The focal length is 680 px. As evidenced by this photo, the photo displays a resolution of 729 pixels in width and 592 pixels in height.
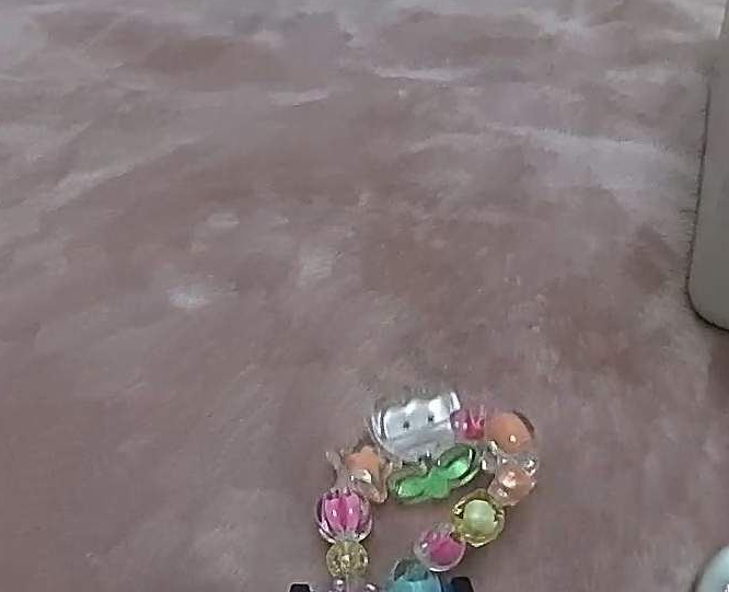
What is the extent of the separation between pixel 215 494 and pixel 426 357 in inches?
2.28

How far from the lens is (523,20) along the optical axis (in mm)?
278

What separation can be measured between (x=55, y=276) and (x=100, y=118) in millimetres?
83

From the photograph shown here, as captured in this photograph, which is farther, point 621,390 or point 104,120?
point 104,120

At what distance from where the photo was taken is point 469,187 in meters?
0.197

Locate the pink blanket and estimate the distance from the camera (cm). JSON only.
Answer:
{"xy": [35, 230], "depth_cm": 19.2}

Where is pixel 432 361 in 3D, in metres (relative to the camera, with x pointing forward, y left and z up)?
(0.156, -0.016, -0.015)

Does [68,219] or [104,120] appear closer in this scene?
[68,219]

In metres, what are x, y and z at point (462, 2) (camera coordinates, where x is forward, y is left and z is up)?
(0.292, -0.044, 0.139)

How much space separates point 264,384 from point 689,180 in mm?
152

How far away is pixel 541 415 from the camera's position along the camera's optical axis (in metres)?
0.147

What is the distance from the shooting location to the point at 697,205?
18.5 cm

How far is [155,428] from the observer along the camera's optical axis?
5.68 inches

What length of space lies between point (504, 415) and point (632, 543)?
0.039 meters

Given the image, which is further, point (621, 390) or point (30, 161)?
point (30, 161)

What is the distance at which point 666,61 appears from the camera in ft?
0.836

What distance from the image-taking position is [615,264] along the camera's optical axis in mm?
177

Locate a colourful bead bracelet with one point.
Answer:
[418,547]

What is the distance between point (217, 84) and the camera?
0.245 metres
